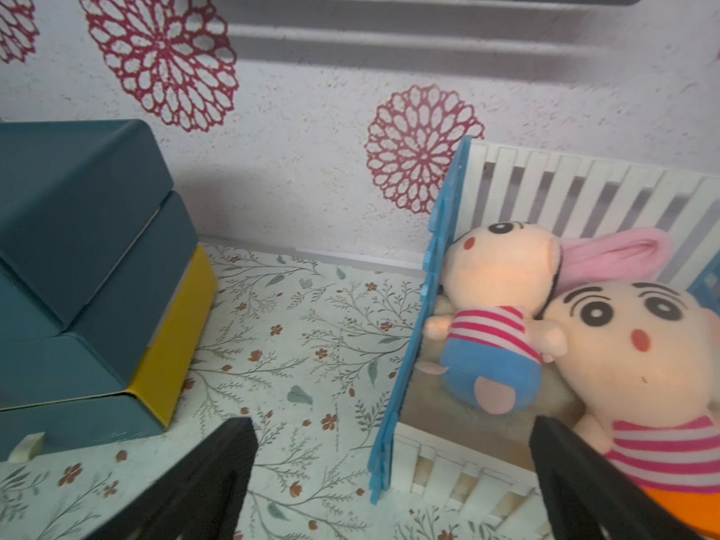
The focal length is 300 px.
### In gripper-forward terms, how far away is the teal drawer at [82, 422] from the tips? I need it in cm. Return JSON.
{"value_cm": 11.9}

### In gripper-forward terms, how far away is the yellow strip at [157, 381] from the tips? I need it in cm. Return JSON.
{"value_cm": 15.4}

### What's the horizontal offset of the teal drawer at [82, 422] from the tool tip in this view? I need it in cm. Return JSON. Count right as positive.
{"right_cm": -28.2}

